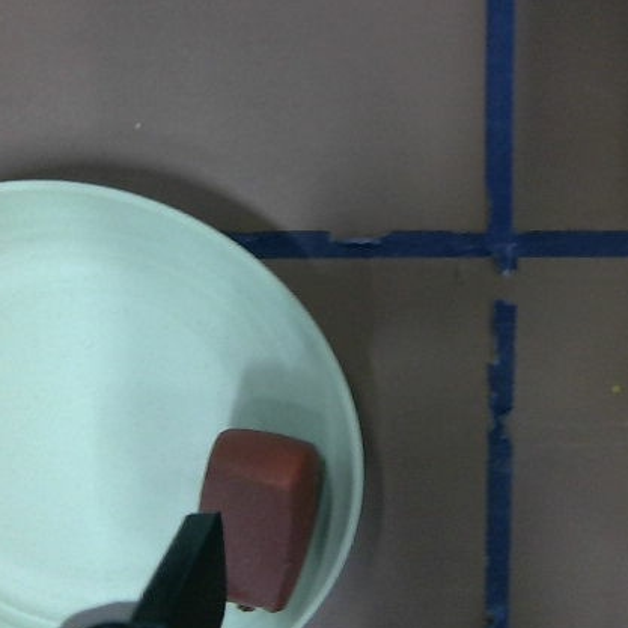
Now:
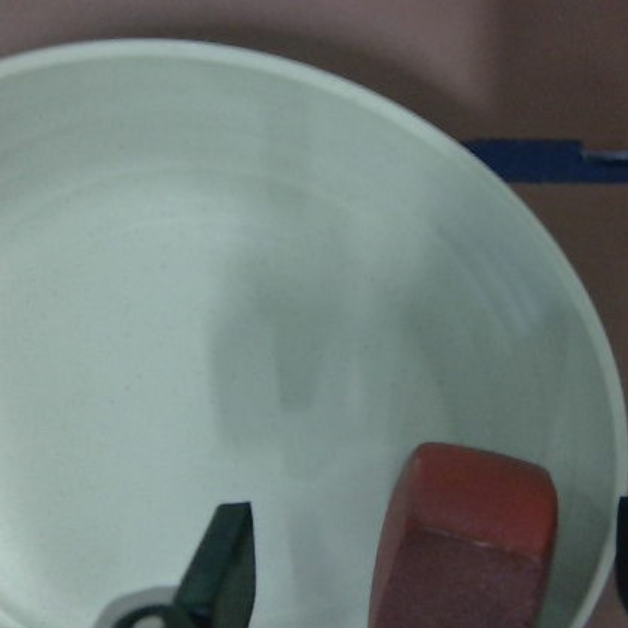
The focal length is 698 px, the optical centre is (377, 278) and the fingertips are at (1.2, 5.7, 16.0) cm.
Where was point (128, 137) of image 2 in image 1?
[34, 232]
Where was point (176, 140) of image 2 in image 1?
[65, 234]
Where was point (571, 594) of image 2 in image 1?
[339, 531]
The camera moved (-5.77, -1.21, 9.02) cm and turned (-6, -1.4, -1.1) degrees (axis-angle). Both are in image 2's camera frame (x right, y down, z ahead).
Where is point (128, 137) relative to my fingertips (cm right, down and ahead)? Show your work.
Same point in image 1: (34, 232)
Lens distortion: small
Without the rotation = (34, 232) rotated by (6, 1.4, 1.1) degrees = (52, 152)
Parallax in x = 52 - 128 = -76 px
Pixels from centre = 52 - 377 = -325 px
Depth = (focal length × move right - pixels from centre × move ahead) / parallax = (698 × (-5.77) - (-325) × 9.02) / (-76) = (-4027.46 - (-2931.5)) / (-76) = -1095.96 / (-76) = 14.4 cm
Right of the camera = (x - centre x) × depth / focal length = (128 - 377) × 14.4 / 698 = -5.1 cm
Down from the camera = (y - centre y) × depth / focal length = (137 - 278) × 14.4 / 698 = -2.9 cm
Offset = (right, down, depth) - fingertips = (-5.1, -2.9, 14.4) - (1.2, 5.7, 16.0) = (-6.3, -8.6, -1.6) cm
Between the fingers? no
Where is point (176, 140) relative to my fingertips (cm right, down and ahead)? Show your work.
Same point in image 1: (65, 234)
Lens distortion: small
Without the rotation = (65, 234) rotated by (6, 1.4, 1.1) degrees = (83, 155)
Parallax in x = 83 - 176 = -93 px
Pixels from centre = 83 - 377 = -294 px
Depth = (focal length × move right - pixels from centre × move ahead) / parallax = (698 × (-5.77) - (-294) × 9.02) / (-93) = (-4027.46 - (-2651.88)) / (-93) = -1375.58 / (-93) = 14.8 cm
Right of the camera = (x - centre x) × depth / focal length = (176 - 377) × 14.8 / 698 = -4.3 cm
Down from the camera = (y - centre y) × depth / focal length = (140 - 278) × 14.8 / 698 = -2.9 cm
Offset = (right, down, depth) - fingertips = (-4.3, -2.9, 14.8) - (1.2, 5.7, 16.0) = (-5.5, -8.6, -1.2) cm
Between the fingers? no
